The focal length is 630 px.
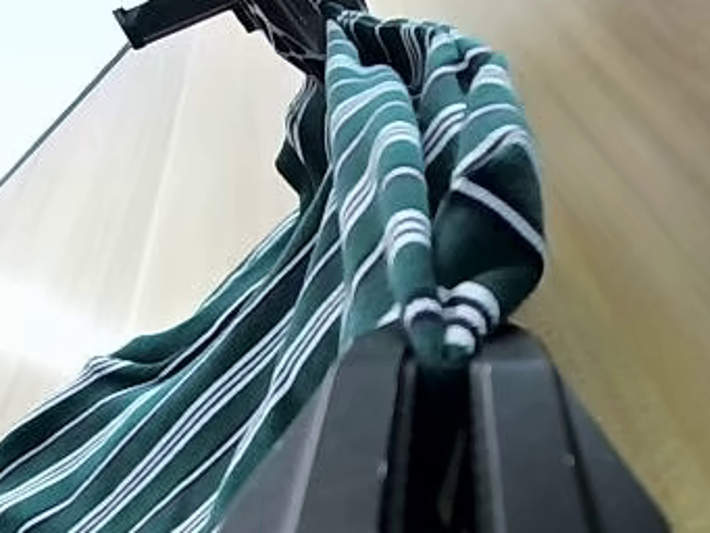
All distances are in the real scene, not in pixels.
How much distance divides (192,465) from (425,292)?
152 mm

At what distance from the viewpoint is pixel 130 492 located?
0.227 metres

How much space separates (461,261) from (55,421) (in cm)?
24.6

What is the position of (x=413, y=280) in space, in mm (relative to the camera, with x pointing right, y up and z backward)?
(9, -2, -91)

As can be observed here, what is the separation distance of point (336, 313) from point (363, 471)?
0.334 feet

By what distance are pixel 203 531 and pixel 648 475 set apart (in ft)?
0.419

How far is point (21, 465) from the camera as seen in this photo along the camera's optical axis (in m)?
0.280

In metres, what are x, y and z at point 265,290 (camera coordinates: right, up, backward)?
(-0.031, -0.008, -0.228)

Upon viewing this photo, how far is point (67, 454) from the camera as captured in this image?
0.267 meters

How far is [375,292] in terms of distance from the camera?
0.336ft

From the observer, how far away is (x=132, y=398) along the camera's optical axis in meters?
0.268

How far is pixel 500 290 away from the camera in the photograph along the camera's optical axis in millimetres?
92

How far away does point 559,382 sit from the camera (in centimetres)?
7.2

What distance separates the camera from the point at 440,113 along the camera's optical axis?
0.122 meters

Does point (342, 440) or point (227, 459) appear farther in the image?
point (227, 459)

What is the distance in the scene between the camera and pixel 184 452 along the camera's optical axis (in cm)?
22.2

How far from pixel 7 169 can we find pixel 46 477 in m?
0.700

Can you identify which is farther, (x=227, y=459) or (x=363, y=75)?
(x=227, y=459)

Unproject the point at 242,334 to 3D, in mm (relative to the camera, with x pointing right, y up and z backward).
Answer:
(-41, -25, -238)

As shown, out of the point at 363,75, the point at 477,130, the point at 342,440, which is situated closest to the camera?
the point at 342,440

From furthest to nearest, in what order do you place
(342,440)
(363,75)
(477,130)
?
(363,75)
(477,130)
(342,440)

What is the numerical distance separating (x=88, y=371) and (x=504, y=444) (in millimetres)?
261
